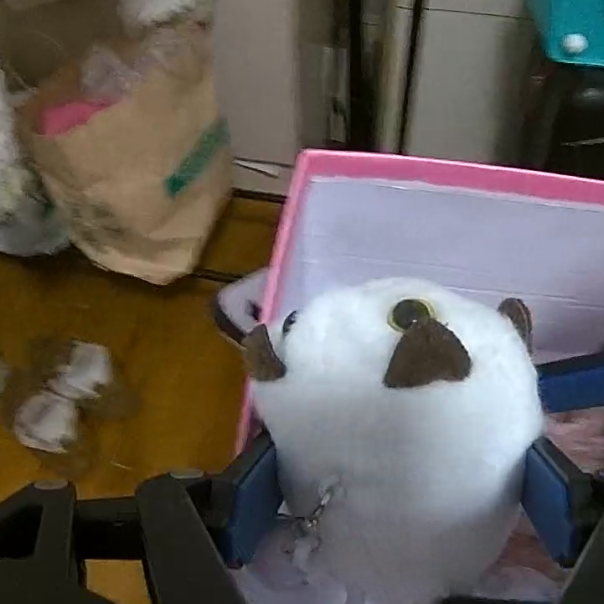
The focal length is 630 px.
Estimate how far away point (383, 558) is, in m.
0.137
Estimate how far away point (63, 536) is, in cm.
7.6
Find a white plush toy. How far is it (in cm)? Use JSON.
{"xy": [396, 425], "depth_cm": 13.3}
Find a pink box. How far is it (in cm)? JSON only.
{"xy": [523, 183], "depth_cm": 23.6}
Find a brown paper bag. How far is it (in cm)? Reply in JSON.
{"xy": [137, 176], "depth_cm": 83.3}
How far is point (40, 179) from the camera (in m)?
0.863
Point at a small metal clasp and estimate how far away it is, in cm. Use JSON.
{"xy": [314, 518], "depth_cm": 13.8}
